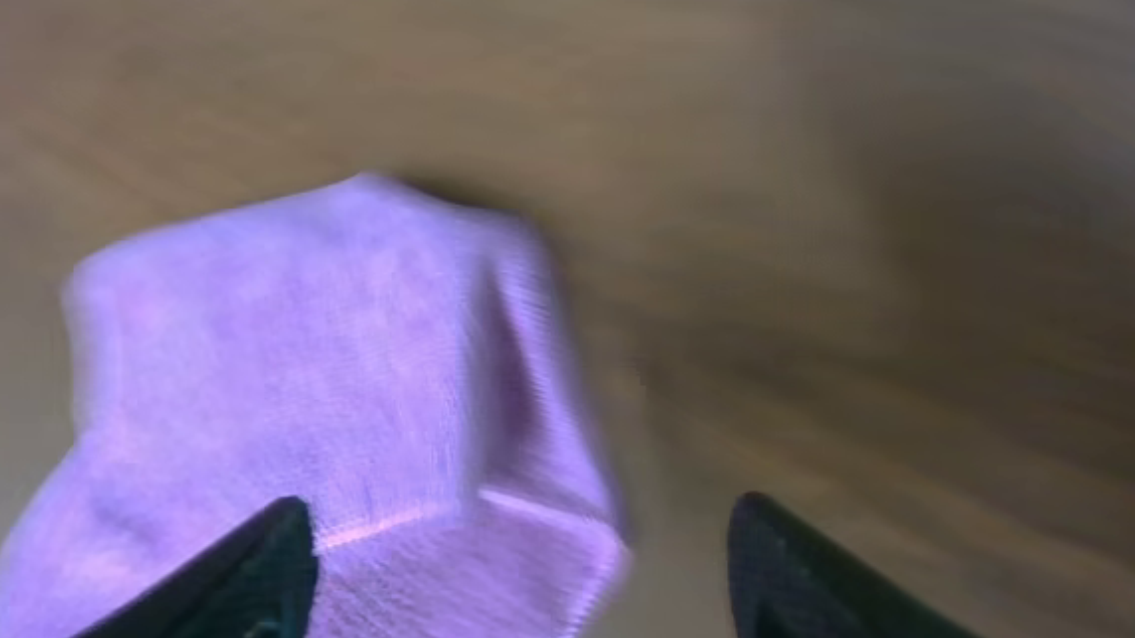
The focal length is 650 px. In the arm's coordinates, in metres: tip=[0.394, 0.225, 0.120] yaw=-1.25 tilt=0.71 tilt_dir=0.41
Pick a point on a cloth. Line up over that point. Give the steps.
Cloth: pixel (323, 374)
Spot straight below the gripper: (542, 518)
Gap right in the picture ≈ -0.072 m
Gap up in the picture ≈ 0.046 m
Picture right, in the arm's axes = (cos(yaw), sin(yaw)) = (cos(-1.25), sin(-1.25)) = (0.315, -0.949)
Picture up, in the arm's axes = (-sin(yaw), cos(yaw)) = (0.949, 0.315)
Move = gap right × picture right + gap up × picture up = -0.072 × (0.315, -0.949) + 0.046 × (0.949, 0.315) = (0.021, 0.083) m
Goal = tip + move = (0.394, 0.225) + (0.021, 0.083) = (0.415, 0.308) m
Distance to move = √(0.021² + 0.083²) = 0.086 m
Lined up before the move (within 0.02 m)? 0.086 ≥ 0.02, so no
